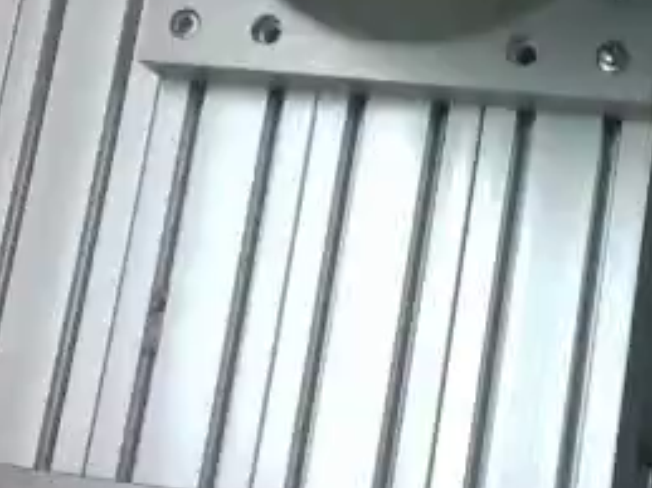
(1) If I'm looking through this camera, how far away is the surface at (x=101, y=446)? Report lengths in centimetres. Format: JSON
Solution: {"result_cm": 55.1}
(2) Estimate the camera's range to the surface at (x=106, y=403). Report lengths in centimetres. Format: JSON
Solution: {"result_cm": 55.6}
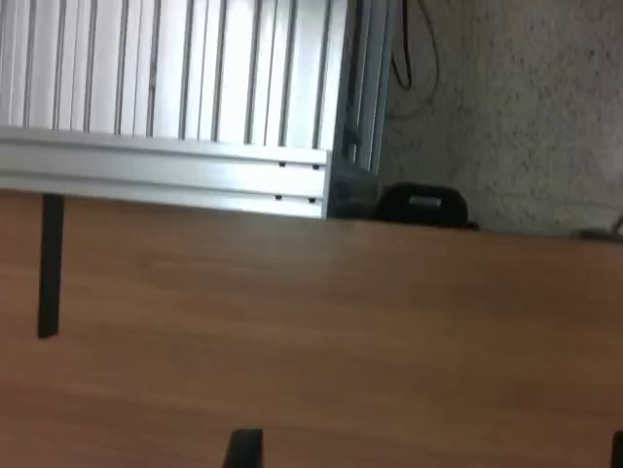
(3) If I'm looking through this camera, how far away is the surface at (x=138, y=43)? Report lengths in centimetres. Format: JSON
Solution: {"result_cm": 54.1}
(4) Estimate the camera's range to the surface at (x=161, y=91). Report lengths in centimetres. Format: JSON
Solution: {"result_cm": 53.8}
